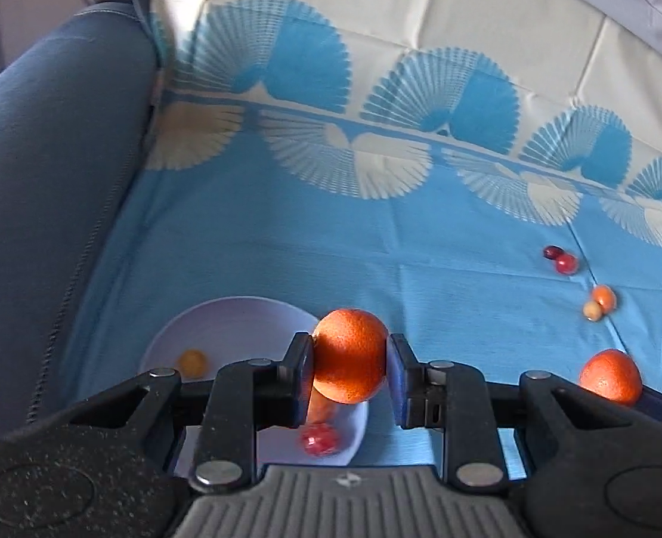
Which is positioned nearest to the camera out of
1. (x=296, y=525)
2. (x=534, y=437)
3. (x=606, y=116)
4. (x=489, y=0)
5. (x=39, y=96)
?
(x=296, y=525)

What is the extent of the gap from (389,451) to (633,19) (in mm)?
755

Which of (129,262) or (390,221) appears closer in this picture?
(129,262)

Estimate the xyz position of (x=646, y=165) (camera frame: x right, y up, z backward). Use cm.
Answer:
(65.0, 20.3, -72.9)

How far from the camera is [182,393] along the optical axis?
0.096 metres

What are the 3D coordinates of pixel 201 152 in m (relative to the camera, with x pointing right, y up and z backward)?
(-0.179, 0.156, -0.577)

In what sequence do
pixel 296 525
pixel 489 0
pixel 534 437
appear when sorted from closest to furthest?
pixel 296 525 → pixel 534 437 → pixel 489 0

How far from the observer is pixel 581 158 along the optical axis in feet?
2.352

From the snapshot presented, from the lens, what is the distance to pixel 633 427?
64mm

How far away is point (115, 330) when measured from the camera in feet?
1.250

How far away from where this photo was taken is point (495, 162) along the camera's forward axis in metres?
0.703

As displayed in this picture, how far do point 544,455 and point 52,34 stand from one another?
0.648 meters

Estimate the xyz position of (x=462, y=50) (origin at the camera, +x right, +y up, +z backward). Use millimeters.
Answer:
(197, 328, -591)

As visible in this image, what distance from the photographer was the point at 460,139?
68.6 cm

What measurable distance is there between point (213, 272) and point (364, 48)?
0.383 m

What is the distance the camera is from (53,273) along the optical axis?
326 mm

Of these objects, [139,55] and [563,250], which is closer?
[139,55]

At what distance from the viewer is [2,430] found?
0.228 m

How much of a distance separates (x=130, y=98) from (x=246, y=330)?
321mm

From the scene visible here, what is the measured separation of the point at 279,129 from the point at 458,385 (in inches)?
23.20

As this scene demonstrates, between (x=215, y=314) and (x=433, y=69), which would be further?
(x=433, y=69)

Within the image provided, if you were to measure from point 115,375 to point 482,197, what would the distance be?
55.0 centimetres

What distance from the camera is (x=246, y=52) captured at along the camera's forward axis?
562mm
